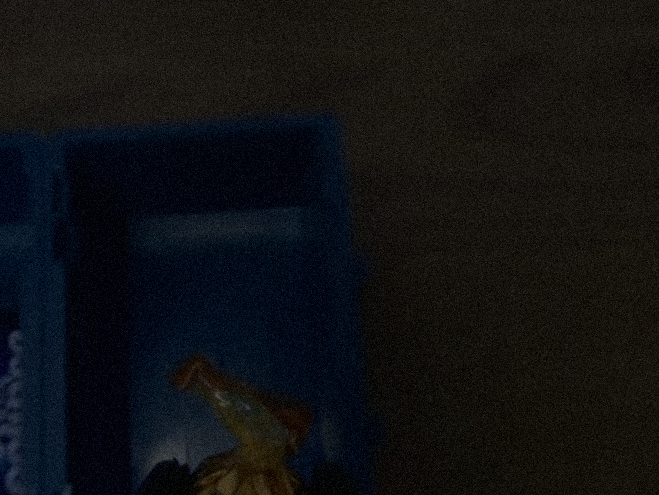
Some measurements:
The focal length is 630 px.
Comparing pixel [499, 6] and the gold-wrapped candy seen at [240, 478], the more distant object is pixel [499, 6].
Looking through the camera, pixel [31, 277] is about 18.7 cm away.
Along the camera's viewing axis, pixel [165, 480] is 8.2 cm out.
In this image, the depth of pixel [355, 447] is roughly 18.6 cm.
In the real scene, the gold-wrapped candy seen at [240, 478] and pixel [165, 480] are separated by 1.0 cm, point to point.
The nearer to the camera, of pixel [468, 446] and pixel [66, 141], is pixel [66, 141].
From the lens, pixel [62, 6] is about 30.2 cm away.
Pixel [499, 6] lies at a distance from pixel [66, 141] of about 23.0 cm.
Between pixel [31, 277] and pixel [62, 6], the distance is 17.7 cm.
